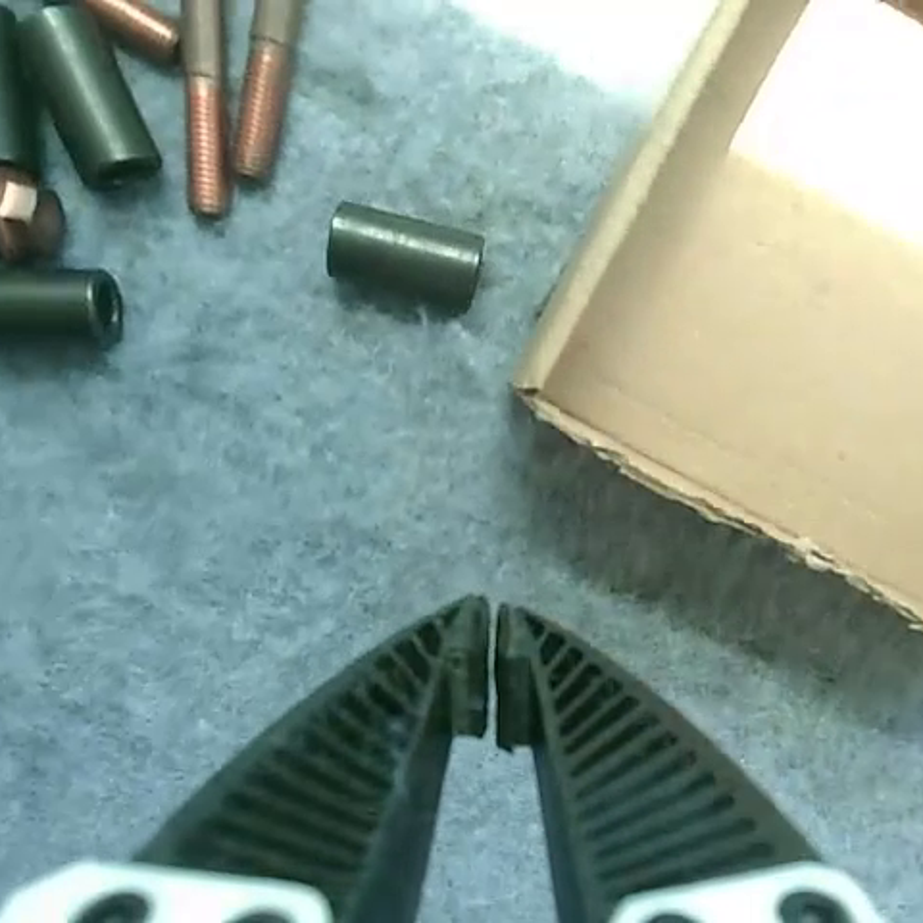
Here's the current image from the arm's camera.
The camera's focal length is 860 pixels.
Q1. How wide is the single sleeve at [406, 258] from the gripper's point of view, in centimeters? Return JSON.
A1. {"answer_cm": 2.3}

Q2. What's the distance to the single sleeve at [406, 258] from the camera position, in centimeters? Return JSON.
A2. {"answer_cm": 19.7}

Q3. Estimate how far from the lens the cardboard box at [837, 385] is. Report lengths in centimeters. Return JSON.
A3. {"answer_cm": 22.4}

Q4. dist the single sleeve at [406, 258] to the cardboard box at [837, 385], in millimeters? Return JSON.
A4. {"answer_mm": 113}

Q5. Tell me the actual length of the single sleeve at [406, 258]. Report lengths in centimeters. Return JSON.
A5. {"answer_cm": 3.4}

